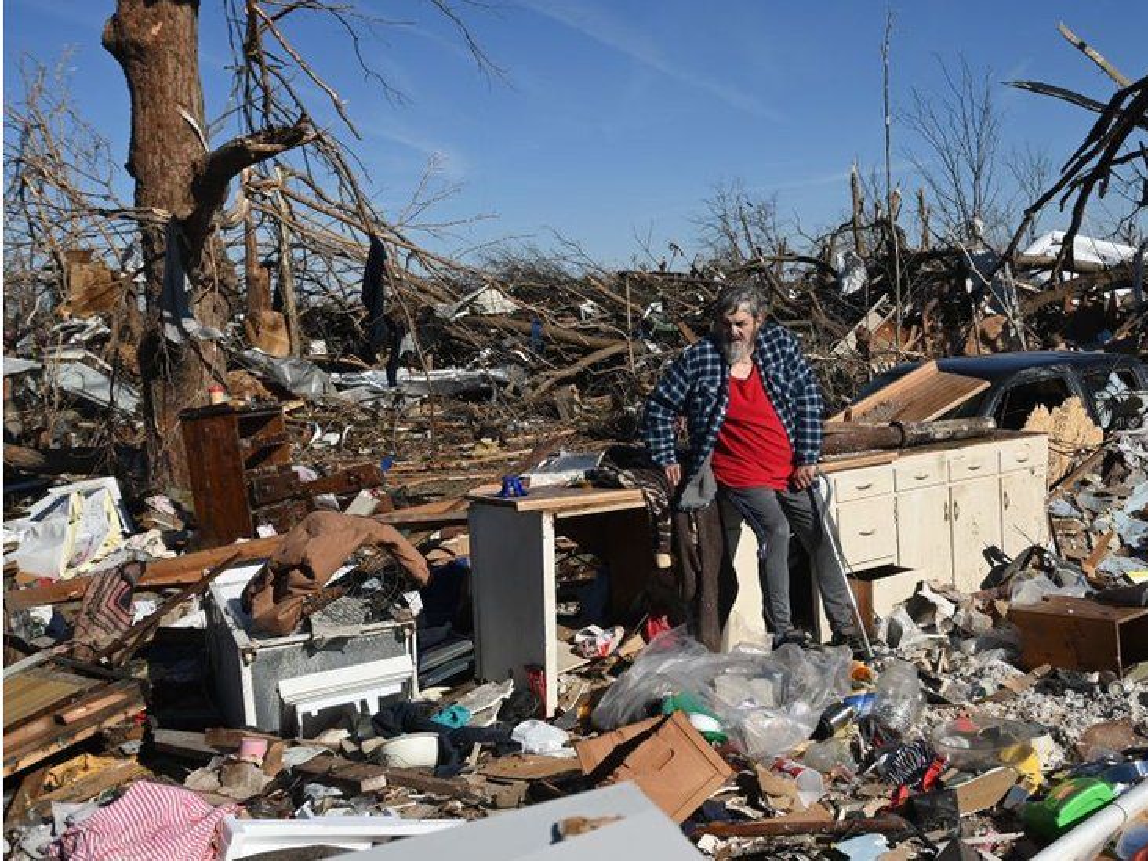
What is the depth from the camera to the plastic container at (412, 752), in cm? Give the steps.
Edges: (380, 751), (439, 750)
Real size across the view ~ 24.7 cm
Apparent size = sqrt((439 - 380)**2 + (751 - 750)**2) = 59 px
Focal length ~ 1320 px
Distance from the camera = focal length * real size / apparent size = 1320 * 24.7 / 59 = 552.6 cm
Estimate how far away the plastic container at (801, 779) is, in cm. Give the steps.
Edges: (779, 758), (816, 802)
Real size across the view ~ 23.0 cm
Apparent size = sqrt((816 - 779)**2 + (802 - 758)**2) = 57 px
Distance from the camera = focal length * real size / apparent size = 1320 * 23.0 / 57 = 532.6 cm
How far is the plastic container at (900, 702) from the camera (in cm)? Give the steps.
Edges: (898, 659), (898, 735)
Real size across the view ~ 33.8 cm
Apparent size = 735 - 659 = 76 px
Distance from the camera = focal length * real size / apparent size = 1320 * 33.8 / 76 = 587.1 cm
